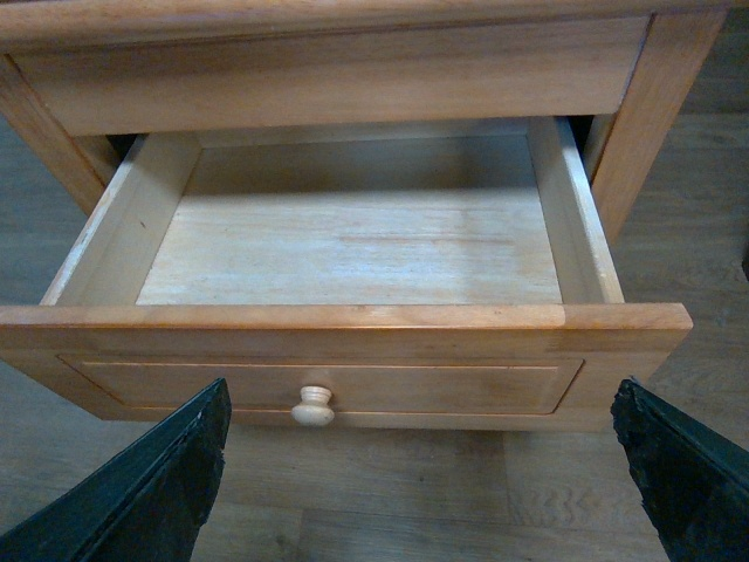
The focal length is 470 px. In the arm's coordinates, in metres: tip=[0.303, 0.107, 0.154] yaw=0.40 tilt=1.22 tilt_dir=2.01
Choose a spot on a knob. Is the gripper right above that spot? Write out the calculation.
Knob: at (313, 412)
Going straight down, the gripper lands: below the image
Gap right in the image ≈ -0.061 m
Gap up in the image ≈ 0.067 m
Image right, in the arm's axes = (cos(yaw), sin(yaw)) = (cos(0.40), sin(0.40)) = (0.921, 0.389)
Image up, in the arm's axes = (-sin(yaw), cos(yaw)) = (-0.389, 0.921)
Move = gap right × image right + gap up × image up = -0.061 × (0.921, 0.389) + 0.067 × (-0.389, 0.921) = (-0.082, 0.038) m
New position = tip + move = (0.303, 0.107) + (-0.082, 0.038) = (0.221, 0.145) m
Distance to move = √((-0.082)² + 0.038²) = 0.090 m
Lined up (within 0.02 m)? 0.090 ≥ 0.02, so no
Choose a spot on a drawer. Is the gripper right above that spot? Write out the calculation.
Drawer: at (417, 269)
Going straight down, the gripper lands: below the image
Gap right in the image ≈ 0.003 m
Gap up in the image ≈ 0.197 m
Image right, in the arm's axes = (cos(yaw), sin(yaw)) = (cos(0.40), sin(0.40)) = (0.921, 0.389)
Image up, in the arm's axes = (-sin(yaw), cos(yaw)) = (-0.389, 0.921)
Move = gap right × image right + gap up × image up = 0.003 × (0.921, 0.389) + 0.197 × (-0.389, 0.921) = (-0.074, 0.183) m
New position = tip + move = (0.303, 0.107) + (-0.074, 0.183) = (0.229, 0.290) m
Distance to move = √((-0.074)² + 0.183²) = 0.197 m
Lined up (within 0.02 m)? 0.197 ≥ 0.02, so no
